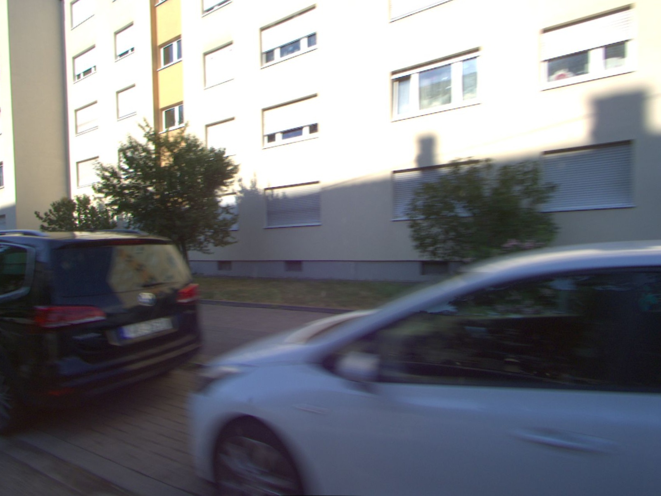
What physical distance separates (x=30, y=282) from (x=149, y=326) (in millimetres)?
1019

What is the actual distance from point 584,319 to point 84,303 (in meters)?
3.66

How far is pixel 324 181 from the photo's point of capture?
13203 mm

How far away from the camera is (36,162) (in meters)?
21.1

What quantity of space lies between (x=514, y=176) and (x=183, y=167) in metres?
8.30

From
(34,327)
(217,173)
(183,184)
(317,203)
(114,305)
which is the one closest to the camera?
(34,327)

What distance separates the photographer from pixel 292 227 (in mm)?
13948

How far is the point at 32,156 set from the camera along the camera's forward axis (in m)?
21.0

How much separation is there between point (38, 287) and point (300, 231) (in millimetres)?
10764

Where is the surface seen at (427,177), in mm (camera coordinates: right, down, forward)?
(2702, -1885, 11523)

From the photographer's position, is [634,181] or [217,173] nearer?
[634,181]

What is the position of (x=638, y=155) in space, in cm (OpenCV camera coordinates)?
(653, -188, 898)

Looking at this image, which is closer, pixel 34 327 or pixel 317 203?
pixel 34 327

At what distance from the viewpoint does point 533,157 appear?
10.0 meters

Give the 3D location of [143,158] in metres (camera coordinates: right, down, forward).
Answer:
(-5.21, -2.40, 11.05)

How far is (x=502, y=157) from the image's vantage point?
10372mm

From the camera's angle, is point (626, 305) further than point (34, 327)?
No

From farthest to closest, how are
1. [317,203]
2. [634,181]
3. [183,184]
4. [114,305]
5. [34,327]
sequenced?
[317,203], [183,184], [634,181], [114,305], [34,327]

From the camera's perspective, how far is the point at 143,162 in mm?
10975

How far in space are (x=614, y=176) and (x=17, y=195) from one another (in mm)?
25141

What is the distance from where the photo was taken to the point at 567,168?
9.77 metres

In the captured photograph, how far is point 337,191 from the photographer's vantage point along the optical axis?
42.5 feet

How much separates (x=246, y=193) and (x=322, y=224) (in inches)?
141
